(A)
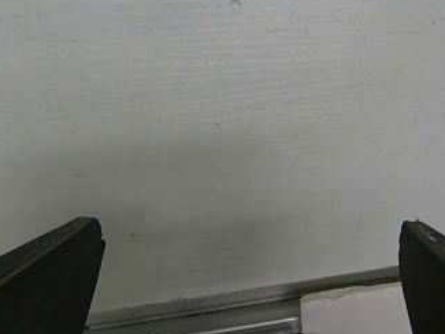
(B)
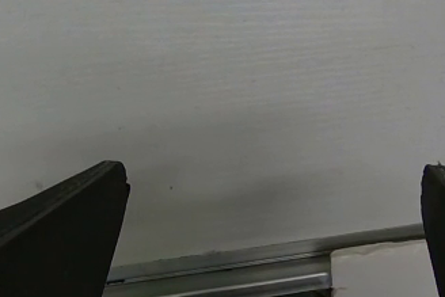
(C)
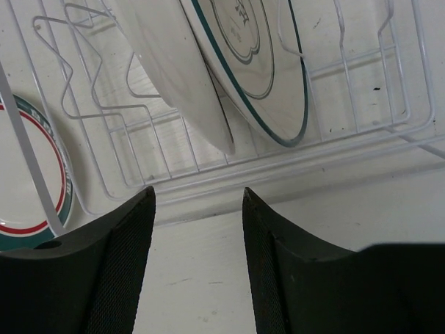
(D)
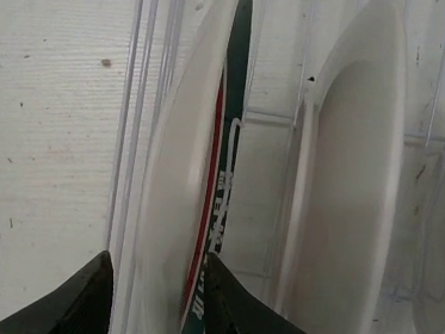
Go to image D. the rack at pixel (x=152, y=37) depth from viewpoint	32.2 cm
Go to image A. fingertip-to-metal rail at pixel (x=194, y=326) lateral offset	left 3.0 cm
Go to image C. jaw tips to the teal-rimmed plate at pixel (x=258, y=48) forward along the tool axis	10.5 cm
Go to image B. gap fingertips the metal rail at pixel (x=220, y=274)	13.4 cm
